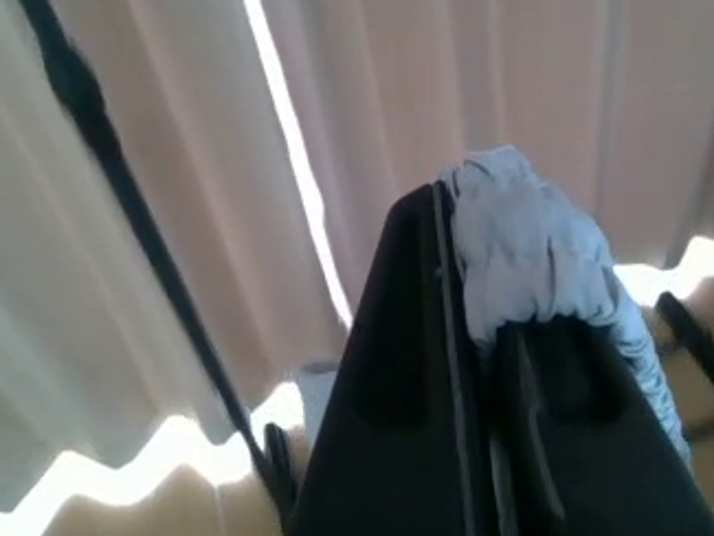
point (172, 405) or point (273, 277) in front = Point (273, 277)
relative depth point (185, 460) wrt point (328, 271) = 0.217 meters
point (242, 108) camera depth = 0.834 meters
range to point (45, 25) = 0.520 meters
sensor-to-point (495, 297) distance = 0.090 meters
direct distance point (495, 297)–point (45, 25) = 0.522 meters
